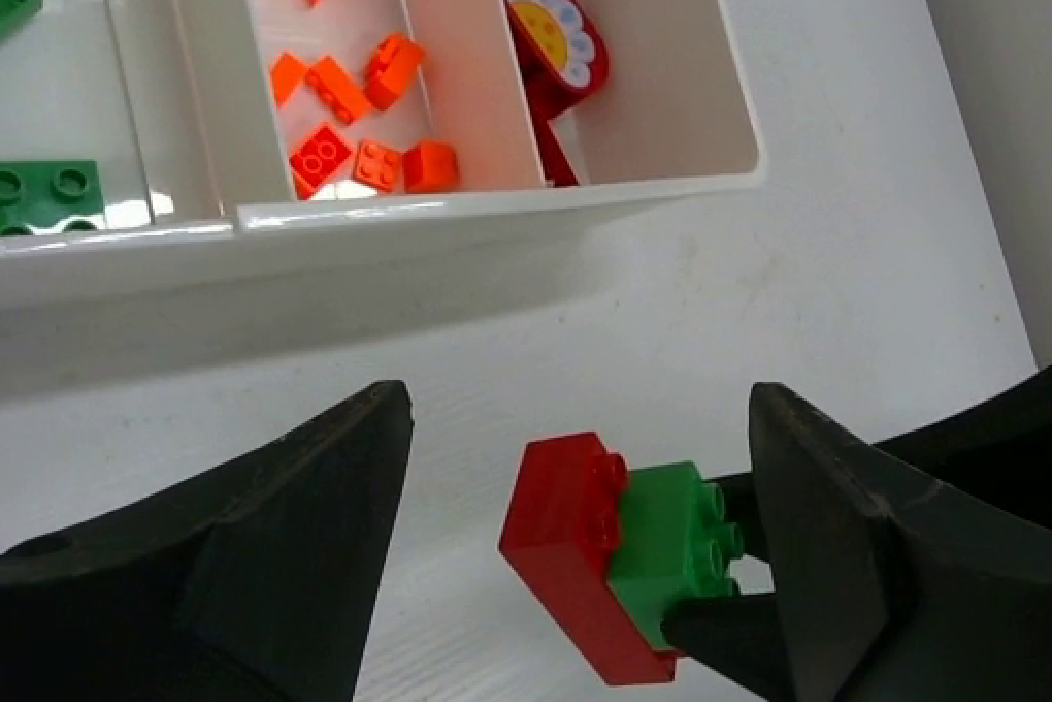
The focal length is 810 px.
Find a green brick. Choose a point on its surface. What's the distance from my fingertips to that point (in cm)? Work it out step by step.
Where the fingertips would meet: pixel (589, 399), depth ≈ 14.9 cm
Green brick: pixel (673, 556), depth ≈ 18.0 cm
Forward = object depth − fingertip depth = 18.0 − 14.9 = 3.1 cm
Right of the fingertips ≈ 1.8 cm
Down from the fingertips ≈ 3.8 cm
Straight-line distance = √(forward² + right² + down²) = √(3.1² + 1.8² + 3.8²) = 5.2 cm
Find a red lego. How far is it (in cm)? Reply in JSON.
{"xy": [560, 541], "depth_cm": 17.5}
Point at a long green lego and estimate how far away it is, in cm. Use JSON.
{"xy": [5, 197], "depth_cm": 22.1}
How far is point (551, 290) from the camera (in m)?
0.353
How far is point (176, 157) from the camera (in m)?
0.262
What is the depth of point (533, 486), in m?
0.189
